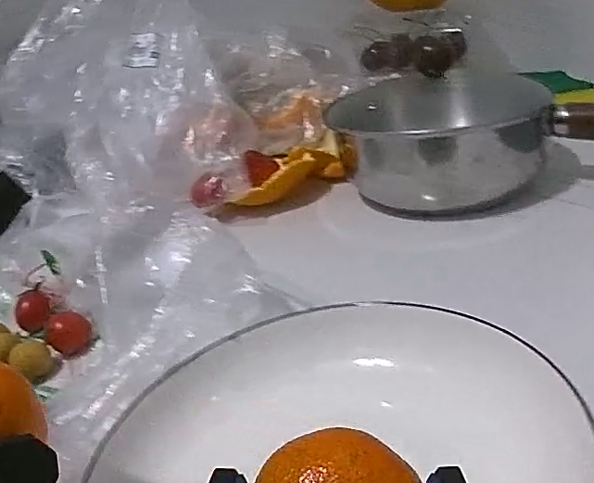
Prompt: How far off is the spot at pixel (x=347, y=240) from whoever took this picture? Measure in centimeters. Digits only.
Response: 37

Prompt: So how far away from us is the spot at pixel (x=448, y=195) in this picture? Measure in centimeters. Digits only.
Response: 35

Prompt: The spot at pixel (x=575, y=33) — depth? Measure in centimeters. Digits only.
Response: 56

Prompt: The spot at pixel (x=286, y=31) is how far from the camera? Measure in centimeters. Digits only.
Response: 65

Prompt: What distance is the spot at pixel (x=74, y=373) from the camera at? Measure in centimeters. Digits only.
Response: 31

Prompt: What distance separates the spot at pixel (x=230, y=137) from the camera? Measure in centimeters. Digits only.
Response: 44

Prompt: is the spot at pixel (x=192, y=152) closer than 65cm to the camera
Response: Yes.

